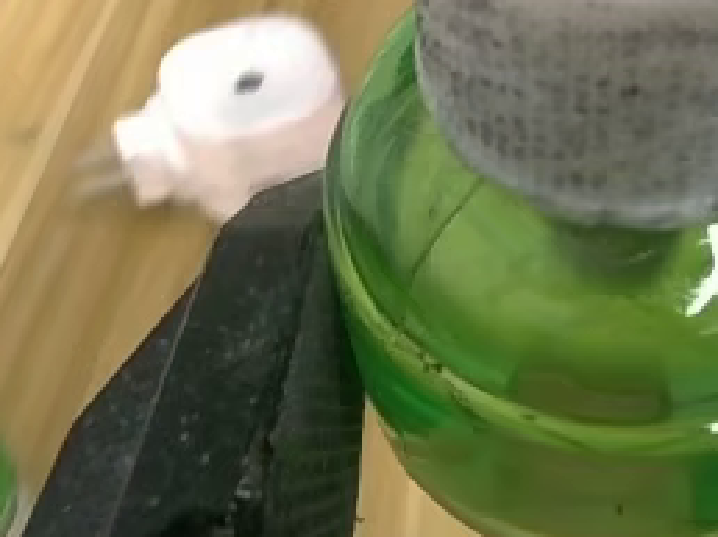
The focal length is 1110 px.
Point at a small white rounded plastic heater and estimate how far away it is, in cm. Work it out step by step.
Location: (226, 112)
Edge pixels: (119, 178), (332, 57)
Span in pixels = sqrt((332 - 119)^2 + (178 - 57)^2) = 245 px
Actual span: about 7.5 cm
Depth = focal length * actual span / span in pixels = 1110 * 7.5 / 245 = 34.0 cm
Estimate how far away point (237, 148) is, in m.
0.33
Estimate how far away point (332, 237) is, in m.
0.08
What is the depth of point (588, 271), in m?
0.06
